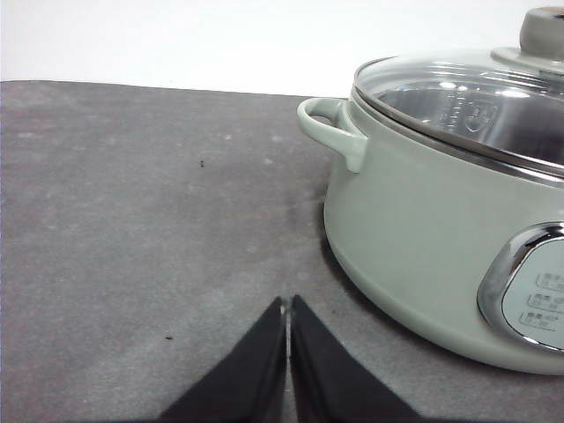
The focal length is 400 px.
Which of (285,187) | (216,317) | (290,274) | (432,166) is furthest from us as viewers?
(285,187)

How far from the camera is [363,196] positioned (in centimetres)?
25.1

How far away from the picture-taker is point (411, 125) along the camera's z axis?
0.694 feet

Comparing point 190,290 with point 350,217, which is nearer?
point 350,217

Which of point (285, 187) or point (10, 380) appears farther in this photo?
point (285, 187)

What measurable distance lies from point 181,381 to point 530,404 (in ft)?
0.677

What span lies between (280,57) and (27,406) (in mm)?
621

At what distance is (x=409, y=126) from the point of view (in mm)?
214

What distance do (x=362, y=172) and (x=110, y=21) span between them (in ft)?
1.888

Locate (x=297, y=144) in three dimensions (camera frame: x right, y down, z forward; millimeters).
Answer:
(6, -91, 541)

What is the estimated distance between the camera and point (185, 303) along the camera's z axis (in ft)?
0.922

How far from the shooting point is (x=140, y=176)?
1.394 ft

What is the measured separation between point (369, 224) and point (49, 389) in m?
0.204

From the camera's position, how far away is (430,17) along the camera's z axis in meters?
0.690

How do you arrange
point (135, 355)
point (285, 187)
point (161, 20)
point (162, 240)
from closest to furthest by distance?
point (135, 355) < point (162, 240) < point (285, 187) < point (161, 20)

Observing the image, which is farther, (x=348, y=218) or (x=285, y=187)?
(x=285, y=187)

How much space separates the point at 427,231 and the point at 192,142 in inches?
14.64

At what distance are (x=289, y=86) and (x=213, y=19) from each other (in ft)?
0.543

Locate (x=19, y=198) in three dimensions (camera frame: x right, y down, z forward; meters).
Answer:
(-0.252, -0.011, 0.370)

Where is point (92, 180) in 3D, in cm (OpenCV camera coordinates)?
(-20.5, -3.1, 41.0)

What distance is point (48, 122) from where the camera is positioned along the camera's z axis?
52.3cm

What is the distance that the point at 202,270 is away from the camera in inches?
12.23

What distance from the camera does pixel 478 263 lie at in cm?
20.4
